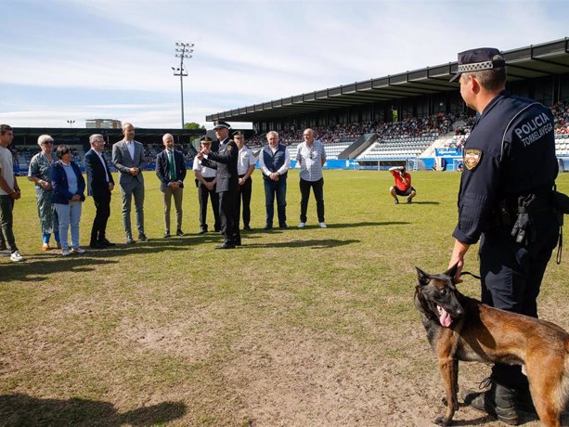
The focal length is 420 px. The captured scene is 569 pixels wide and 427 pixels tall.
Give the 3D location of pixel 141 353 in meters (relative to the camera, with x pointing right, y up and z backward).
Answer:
(-1.21, -1.18, -3.54)

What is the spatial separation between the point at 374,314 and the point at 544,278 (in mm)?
2407

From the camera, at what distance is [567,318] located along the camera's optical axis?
3978 mm

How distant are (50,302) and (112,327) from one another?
1.25 metres

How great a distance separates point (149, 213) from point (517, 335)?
11.8 meters

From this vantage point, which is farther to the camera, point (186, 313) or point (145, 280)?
point (145, 280)

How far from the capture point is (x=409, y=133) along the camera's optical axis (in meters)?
46.4

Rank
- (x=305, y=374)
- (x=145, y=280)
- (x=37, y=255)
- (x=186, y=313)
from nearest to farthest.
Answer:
(x=305, y=374) < (x=186, y=313) < (x=145, y=280) < (x=37, y=255)

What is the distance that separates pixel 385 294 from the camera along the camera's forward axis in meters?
4.80

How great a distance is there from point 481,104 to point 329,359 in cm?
218

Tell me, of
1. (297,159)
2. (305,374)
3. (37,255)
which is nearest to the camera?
(305,374)

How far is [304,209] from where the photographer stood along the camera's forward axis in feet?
31.1

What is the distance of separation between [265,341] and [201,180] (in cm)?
594

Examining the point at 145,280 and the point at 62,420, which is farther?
the point at 145,280

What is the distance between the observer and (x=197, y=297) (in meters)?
4.92

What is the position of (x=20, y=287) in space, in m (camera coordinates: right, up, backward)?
(-3.41, -0.95, -5.40)

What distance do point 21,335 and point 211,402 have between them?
2272mm

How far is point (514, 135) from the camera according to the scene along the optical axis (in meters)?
2.34

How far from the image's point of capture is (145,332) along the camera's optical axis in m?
3.97

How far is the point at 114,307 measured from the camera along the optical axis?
4638 millimetres

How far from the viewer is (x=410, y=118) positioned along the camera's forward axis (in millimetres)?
49207

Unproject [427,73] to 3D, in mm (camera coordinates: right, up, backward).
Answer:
(12728, 12441, -37414)

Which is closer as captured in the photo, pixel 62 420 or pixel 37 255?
pixel 62 420
